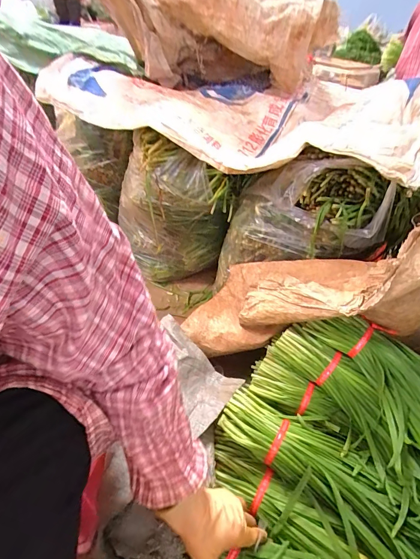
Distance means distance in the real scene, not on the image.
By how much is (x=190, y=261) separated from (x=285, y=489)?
650mm

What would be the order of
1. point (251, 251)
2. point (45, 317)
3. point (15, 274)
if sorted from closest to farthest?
1. point (15, 274)
2. point (45, 317)
3. point (251, 251)

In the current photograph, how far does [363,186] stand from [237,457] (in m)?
0.526

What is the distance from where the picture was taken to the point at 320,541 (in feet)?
1.529

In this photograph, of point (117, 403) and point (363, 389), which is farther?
point (363, 389)

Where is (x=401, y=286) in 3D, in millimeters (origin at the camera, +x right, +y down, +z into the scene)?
(288, 10, 498)

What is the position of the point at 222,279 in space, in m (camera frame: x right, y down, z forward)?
(0.033, 0.002, 0.877)

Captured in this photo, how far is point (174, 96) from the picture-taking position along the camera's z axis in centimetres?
82.4

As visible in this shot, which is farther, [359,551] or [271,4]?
[271,4]

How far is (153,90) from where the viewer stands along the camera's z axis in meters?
0.837

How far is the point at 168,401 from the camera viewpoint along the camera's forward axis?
340 millimetres

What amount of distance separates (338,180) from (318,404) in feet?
1.356

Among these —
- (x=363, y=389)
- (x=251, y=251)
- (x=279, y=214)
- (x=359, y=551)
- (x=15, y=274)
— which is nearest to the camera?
(x=15, y=274)

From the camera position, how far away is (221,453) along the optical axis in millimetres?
562

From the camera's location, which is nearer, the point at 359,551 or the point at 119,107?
the point at 359,551

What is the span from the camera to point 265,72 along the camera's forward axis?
0.886m

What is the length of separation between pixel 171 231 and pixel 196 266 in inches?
6.29

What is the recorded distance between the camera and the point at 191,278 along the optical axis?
1090 mm

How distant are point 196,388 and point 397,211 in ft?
1.679

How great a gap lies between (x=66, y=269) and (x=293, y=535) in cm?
51.8

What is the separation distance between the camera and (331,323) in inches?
24.43

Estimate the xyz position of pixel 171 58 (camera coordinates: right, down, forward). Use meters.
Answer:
(-0.092, -0.547, 0.881)

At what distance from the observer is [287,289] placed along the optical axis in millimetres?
621
